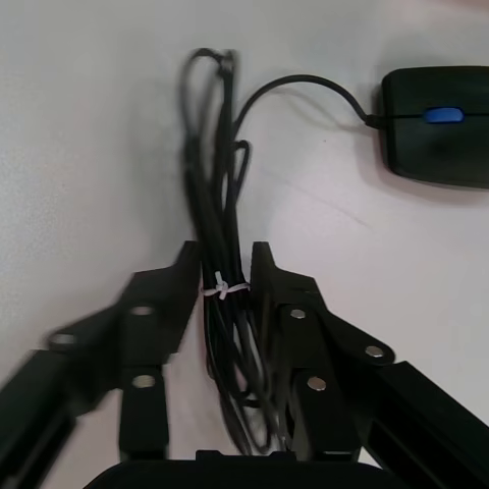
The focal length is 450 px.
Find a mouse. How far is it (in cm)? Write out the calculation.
Location: (473, 124)
Opposite edges: (472, 66), (472, 186)
Apparent span = 186 − 66 = 120 px
Real span ≈ 5.8 cm
Depth = focal length × real span ÷ apparent span = 450 × 5.8 ÷ 120 = 21.8 cm
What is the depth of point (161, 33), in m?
0.191
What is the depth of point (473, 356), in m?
0.228
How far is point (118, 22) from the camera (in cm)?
18.5
